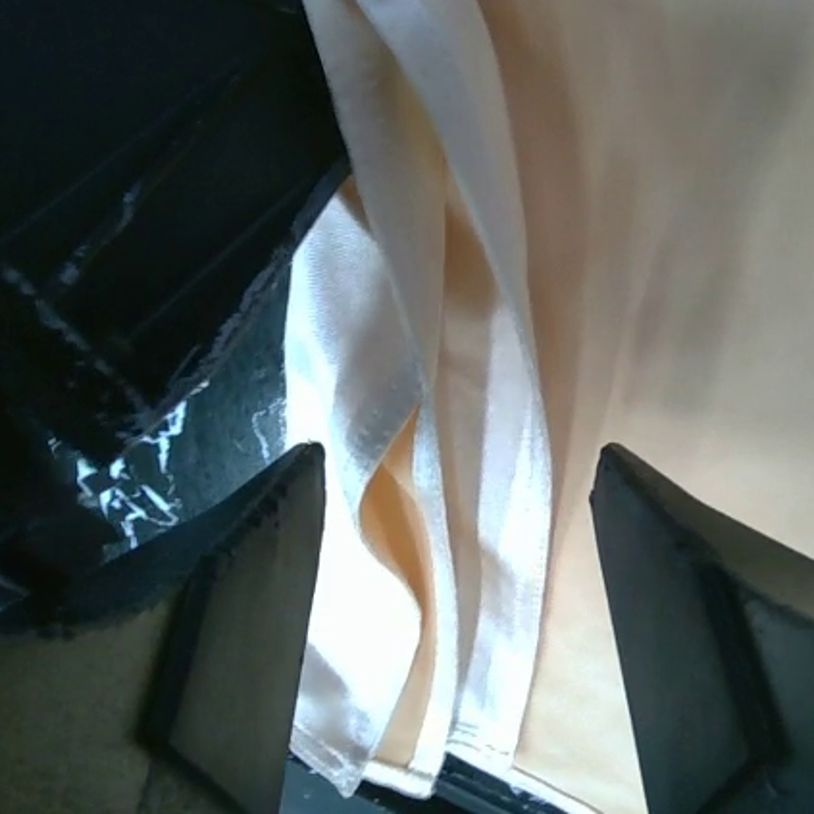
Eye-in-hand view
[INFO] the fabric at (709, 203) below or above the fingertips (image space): above
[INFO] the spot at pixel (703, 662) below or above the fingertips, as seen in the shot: below
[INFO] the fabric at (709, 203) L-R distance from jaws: right 5 centimetres
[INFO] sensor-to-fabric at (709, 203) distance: 14 centimetres
